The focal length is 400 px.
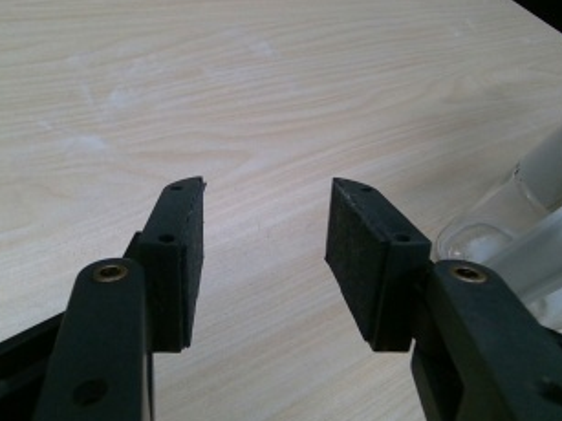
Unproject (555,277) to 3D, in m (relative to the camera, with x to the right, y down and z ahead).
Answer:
(0.103, 0.025, 0.159)

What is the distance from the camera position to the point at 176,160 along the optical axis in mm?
227

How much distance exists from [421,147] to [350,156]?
65 millimetres

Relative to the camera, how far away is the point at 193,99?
10.33 inches

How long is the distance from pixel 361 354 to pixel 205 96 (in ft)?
0.61

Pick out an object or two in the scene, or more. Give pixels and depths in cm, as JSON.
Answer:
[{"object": "jar", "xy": [533, 240], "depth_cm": 15.9}]

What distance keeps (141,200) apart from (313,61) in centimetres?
20.1

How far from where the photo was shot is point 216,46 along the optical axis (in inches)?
12.07

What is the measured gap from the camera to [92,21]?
0.28 m

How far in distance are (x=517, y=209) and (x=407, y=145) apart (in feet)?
0.40

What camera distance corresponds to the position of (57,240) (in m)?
0.18

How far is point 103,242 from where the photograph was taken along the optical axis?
0.601 feet

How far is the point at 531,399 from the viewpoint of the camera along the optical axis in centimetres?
5.2

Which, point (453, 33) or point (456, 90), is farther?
point (453, 33)

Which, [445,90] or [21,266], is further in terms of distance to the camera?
[445,90]

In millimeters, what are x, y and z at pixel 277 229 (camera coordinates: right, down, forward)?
(-3, 11, 219)

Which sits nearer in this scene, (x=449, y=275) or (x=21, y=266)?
(x=449, y=275)

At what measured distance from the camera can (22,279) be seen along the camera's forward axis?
0.16 m
